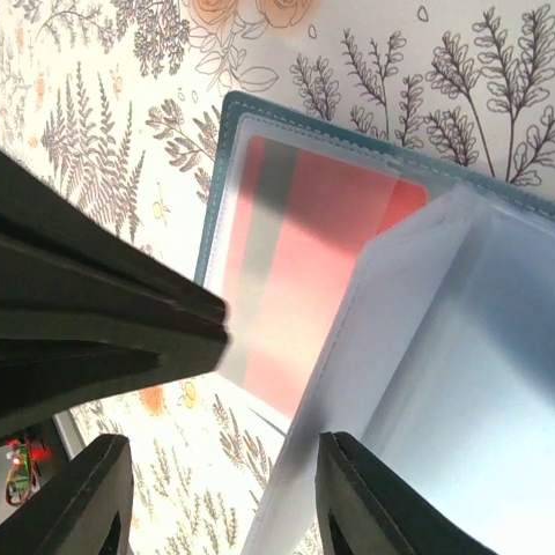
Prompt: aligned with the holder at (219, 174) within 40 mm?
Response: yep

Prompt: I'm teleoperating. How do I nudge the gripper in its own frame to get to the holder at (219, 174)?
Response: 6 mm left, 27 mm up and 121 mm forward

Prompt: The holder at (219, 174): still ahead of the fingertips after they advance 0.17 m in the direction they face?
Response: nope

